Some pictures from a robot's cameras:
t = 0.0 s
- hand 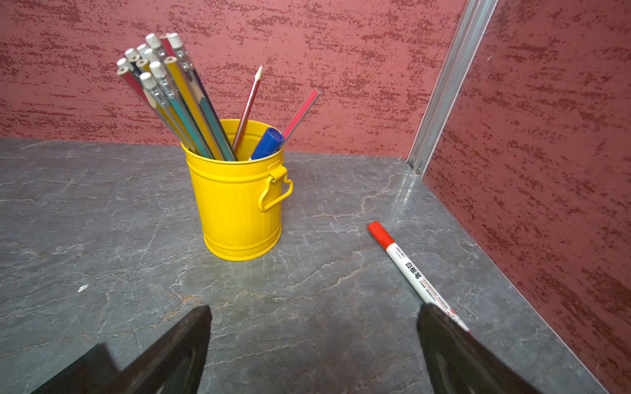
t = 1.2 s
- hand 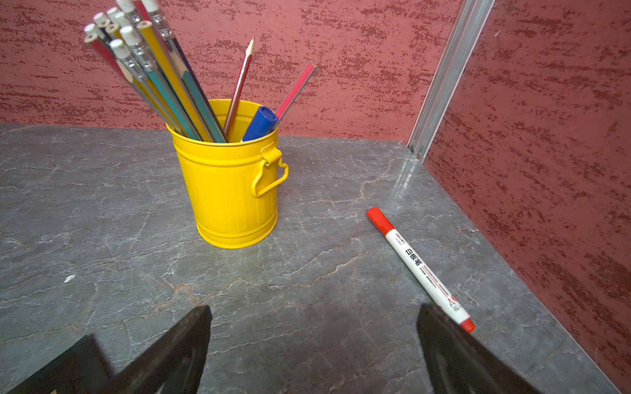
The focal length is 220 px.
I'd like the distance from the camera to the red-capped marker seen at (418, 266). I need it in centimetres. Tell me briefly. Depth: 22.5 centimeters.
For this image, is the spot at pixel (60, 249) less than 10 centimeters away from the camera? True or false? false
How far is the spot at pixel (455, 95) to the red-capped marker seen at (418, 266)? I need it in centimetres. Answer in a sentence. The distance is about 35.6 centimeters.
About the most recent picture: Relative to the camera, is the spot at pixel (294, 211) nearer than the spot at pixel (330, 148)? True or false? true
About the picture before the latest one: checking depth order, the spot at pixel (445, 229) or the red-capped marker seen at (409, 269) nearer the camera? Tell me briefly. Going with the red-capped marker seen at (409, 269).
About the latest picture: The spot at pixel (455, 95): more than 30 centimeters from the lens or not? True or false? true
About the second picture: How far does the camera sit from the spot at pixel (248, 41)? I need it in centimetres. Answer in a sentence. The spot at pixel (248, 41) sits about 36.4 centimeters away.
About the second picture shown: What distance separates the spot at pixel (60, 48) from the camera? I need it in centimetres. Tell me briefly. 33.9 centimeters or so.
